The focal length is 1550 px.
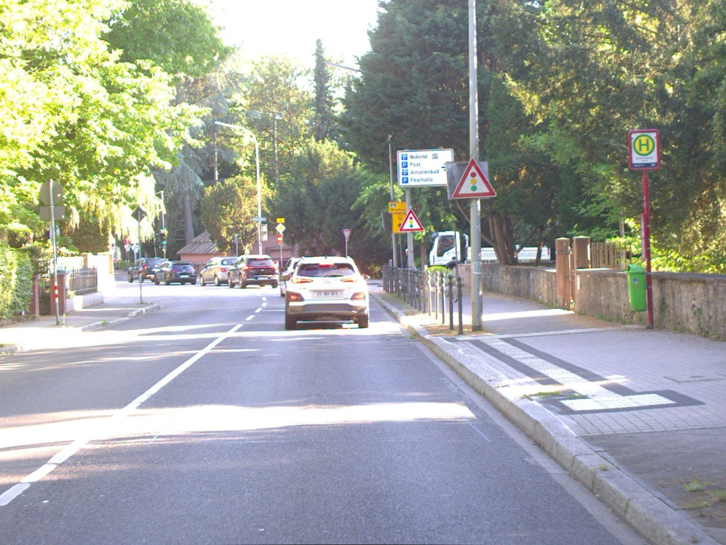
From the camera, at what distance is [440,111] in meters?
55.5

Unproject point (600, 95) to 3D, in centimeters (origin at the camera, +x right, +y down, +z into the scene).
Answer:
(472, -351, 3103)

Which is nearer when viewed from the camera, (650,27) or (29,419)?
(29,419)

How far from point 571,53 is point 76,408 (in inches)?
579

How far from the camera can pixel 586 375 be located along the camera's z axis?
17.6 m

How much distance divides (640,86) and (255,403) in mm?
13277

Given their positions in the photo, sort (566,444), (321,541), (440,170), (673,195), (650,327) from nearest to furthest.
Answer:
(321,541) < (566,444) < (650,327) < (673,195) < (440,170)

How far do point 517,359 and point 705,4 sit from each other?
11.2m

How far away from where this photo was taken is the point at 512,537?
877 cm

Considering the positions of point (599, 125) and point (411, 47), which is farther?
point (411, 47)

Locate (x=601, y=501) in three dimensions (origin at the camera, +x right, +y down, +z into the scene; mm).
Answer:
(1550, 1473, 10111)

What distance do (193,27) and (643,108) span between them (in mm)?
26009

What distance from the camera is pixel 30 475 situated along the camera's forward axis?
11292 mm

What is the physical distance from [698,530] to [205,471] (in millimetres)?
4371

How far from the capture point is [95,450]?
41.9ft

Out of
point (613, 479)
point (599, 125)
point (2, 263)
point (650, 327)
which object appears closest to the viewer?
point (613, 479)

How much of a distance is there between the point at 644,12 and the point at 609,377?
1568 cm

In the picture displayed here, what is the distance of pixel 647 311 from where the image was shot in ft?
79.6

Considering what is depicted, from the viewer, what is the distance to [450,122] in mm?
56695

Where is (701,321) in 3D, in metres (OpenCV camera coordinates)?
(4.93, 0.71, 22.68)

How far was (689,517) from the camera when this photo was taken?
8671mm

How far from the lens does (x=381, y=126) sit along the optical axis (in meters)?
56.7

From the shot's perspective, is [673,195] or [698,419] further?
[673,195]
